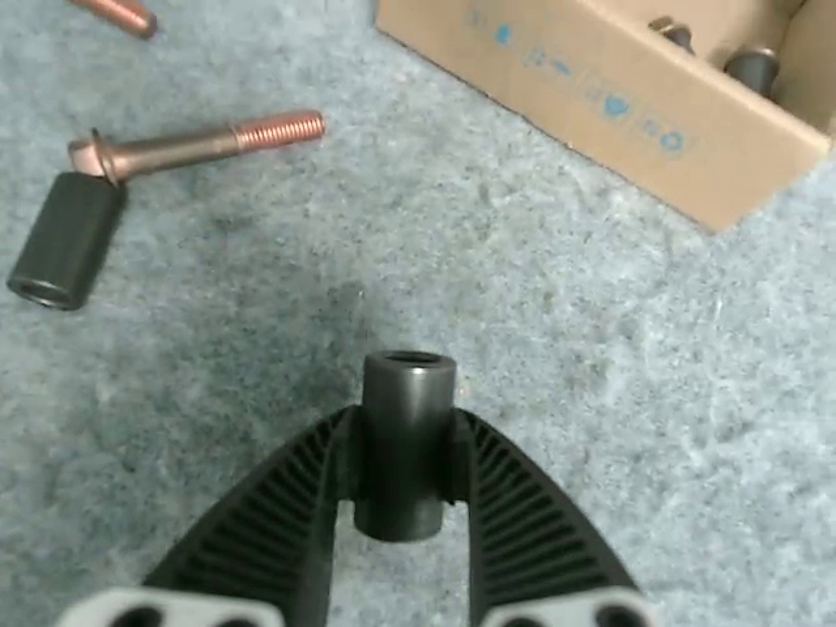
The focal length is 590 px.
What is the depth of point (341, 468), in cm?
11.0
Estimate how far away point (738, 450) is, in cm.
18.7
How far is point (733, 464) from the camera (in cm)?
18.4
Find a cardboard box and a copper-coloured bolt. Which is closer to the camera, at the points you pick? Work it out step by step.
Cardboard box: at (651, 110), depth ≈ 19.0 cm
Copper-coloured bolt: at (97, 157), depth ≈ 16.0 cm
Depths: 16.0 < 19.0
Answer: copper-coloured bolt
